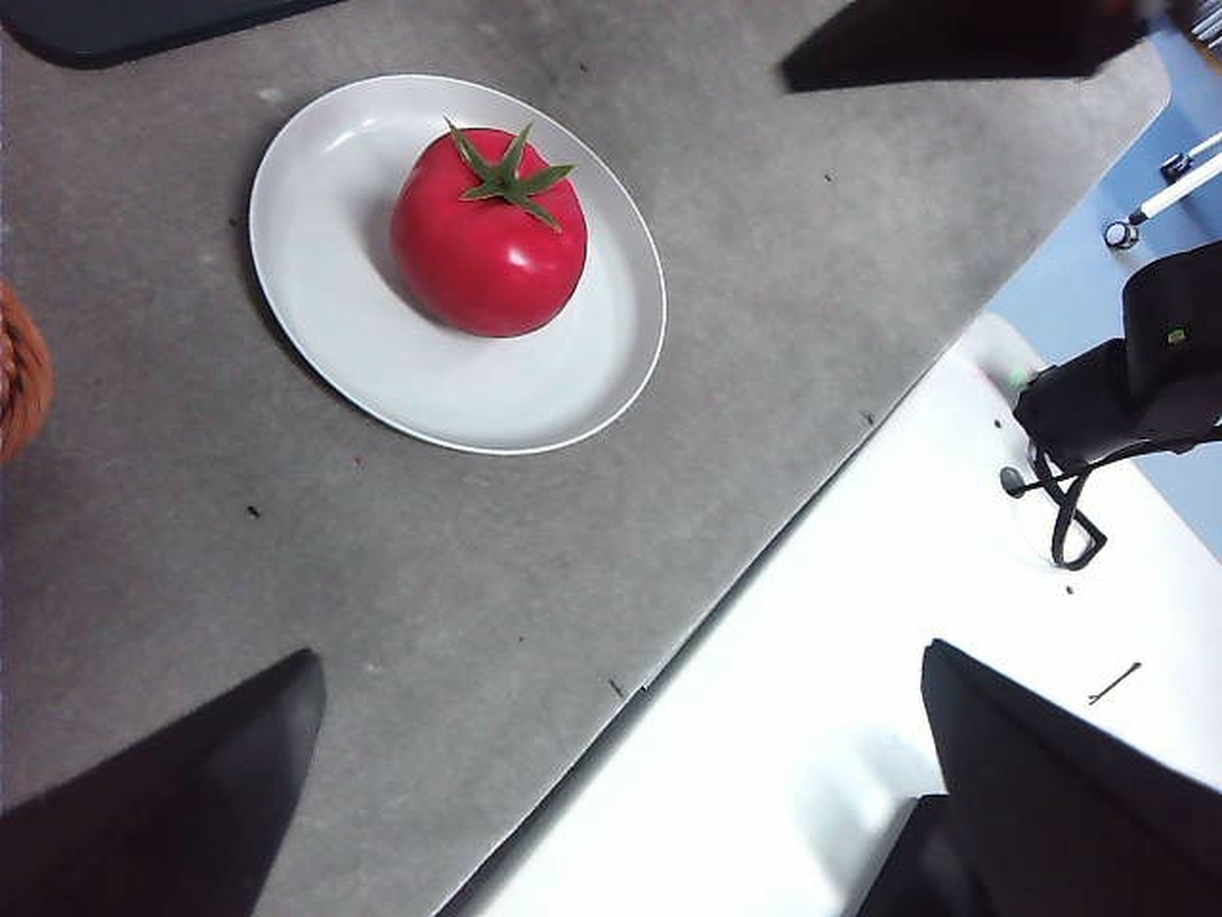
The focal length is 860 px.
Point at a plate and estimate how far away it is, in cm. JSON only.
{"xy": [541, 390], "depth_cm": 39.1}
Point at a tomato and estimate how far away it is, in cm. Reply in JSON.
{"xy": [485, 224], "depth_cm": 33.0}
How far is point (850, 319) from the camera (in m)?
0.505
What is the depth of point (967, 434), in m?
0.519
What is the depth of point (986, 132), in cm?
64.0
